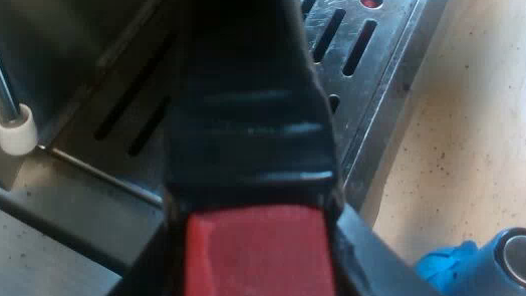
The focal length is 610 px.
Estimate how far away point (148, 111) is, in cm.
26.0
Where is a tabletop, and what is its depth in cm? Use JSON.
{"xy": [491, 100], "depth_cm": 33.9}
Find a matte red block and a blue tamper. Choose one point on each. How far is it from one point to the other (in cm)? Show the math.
Matte red block: at (260, 271), depth ≈ 8.5 cm
Blue tamper: at (491, 266), depth ≈ 22.0 cm
Offset across the image ≈ 9.6 cm
Depth offset = 22.0 - 8.5 = 13.5 cm
Total distance = sqrt(offset across the image^2 + depth offset^2) = sqrt(9.6^2 + 13.5^2) = 16.6 cm
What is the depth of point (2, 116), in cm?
20.5
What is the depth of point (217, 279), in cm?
8.5
